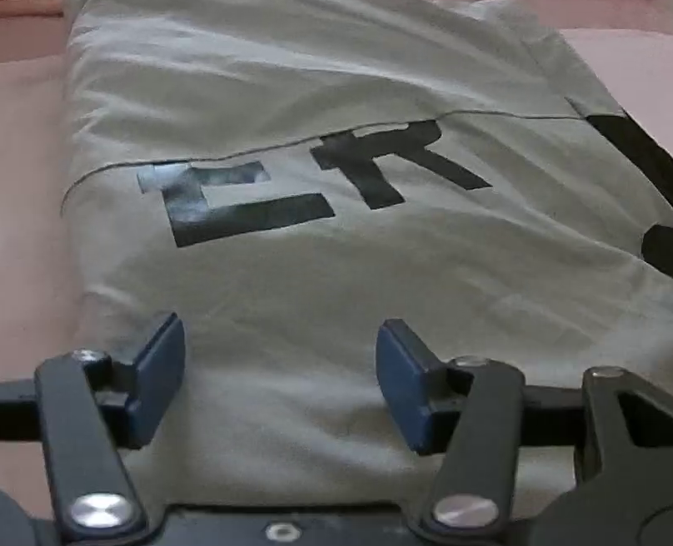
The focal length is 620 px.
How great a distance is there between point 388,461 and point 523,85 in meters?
0.209

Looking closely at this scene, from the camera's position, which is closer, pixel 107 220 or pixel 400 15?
pixel 107 220

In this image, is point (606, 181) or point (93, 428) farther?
point (606, 181)

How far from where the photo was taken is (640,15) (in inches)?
24.87

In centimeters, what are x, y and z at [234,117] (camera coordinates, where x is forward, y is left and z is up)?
(21.8, 3.7, 5.6)

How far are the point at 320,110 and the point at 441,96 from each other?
0.055 metres

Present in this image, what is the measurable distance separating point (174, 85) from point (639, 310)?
0.629 ft

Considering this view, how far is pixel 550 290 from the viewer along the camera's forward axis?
0.189 meters

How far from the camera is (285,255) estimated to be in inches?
6.72

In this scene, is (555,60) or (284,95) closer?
(284,95)

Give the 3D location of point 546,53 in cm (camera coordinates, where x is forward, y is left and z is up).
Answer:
(30.5, -11.5, 11.5)

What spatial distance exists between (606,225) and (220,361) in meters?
0.156

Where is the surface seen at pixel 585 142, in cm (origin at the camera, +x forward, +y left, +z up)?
(25.8, -11.3, 5.5)

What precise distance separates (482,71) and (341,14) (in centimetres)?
7.5

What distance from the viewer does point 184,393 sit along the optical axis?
0.463 ft

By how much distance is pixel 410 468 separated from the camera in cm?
13.9

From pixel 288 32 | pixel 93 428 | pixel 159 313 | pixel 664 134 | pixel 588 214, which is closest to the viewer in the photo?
pixel 93 428

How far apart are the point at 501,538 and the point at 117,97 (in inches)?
8.33

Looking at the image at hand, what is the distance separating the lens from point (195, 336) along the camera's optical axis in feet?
0.495

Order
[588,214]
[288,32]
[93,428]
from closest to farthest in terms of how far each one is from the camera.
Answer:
1. [93,428]
2. [588,214]
3. [288,32]

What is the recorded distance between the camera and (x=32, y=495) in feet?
0.498

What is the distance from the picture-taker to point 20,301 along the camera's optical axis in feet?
0.714

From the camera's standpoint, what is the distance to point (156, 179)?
0.186 metres
